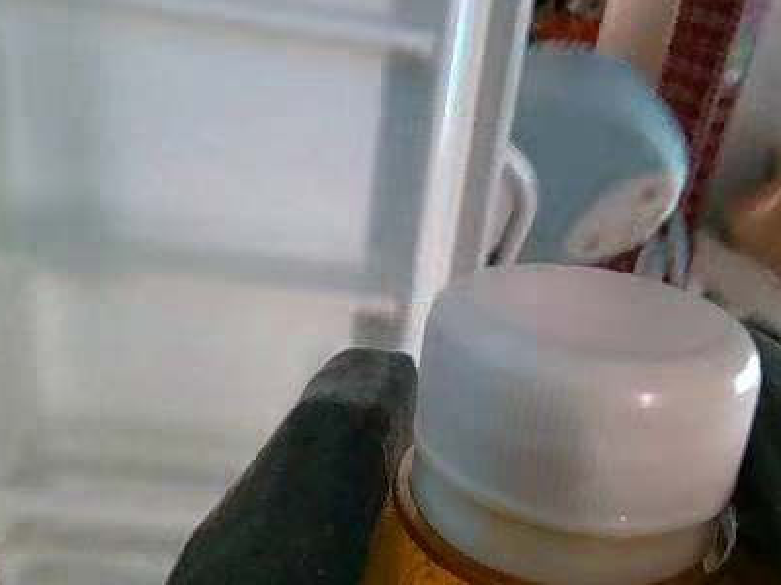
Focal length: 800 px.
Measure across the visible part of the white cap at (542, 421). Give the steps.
Physical span ≈ 2.7 cm
Edges: (418, 399), (741, 457)
Span in pixels = √((741 - 418)² + (457 - 399)²) = 328 px
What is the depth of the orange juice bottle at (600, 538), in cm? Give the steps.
Physical span ≈ 3.0 cm
Edges: (378, 533), (731, 541)
Span in pixels = √((731 - 378)² + (541 - 533)²) = 353 px
Distance = focal length · physical span / span in pixels = 800 · 3.0 / 353 = 6.8 cm
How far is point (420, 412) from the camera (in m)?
0.069
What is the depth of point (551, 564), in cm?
6.3
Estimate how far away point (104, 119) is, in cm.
58.2
